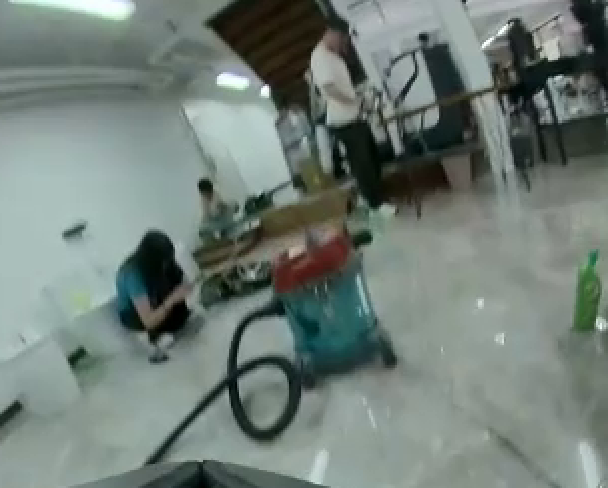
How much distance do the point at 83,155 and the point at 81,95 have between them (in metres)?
0.791

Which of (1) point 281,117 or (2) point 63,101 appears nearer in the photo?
(2) point 63,101

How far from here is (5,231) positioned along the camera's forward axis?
1.760m

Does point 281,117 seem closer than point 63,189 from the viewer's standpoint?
No

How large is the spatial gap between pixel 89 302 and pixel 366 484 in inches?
89.37

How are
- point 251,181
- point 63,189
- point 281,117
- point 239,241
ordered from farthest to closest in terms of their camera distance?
point 251,181 > point 281,117 > point 239,241 > point 63,189

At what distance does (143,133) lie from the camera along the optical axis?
143.31 inches

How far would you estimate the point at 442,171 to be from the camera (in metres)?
3.091

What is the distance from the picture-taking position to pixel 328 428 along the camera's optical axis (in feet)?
2.662

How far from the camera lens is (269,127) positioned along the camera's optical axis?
5.524 metres

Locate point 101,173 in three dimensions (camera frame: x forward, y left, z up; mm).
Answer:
(2873, 2124, 879)

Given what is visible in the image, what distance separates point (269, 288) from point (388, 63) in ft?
9.075

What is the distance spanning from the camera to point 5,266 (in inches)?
66.32

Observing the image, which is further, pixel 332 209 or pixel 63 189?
pixel 332 209

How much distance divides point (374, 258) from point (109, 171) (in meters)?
2.900

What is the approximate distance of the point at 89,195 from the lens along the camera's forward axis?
104.69 inches

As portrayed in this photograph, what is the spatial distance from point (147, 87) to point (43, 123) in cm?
168.1

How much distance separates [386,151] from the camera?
3.335 metres

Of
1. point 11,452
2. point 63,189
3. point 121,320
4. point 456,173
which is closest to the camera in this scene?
point 11,452

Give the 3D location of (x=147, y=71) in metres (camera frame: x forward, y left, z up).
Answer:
(3.380, 1.772, 2.272)

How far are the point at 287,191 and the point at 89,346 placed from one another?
3326mm

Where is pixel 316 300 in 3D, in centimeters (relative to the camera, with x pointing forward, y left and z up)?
(97.1, -4.1, -17.4)

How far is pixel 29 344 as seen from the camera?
1.239 metres
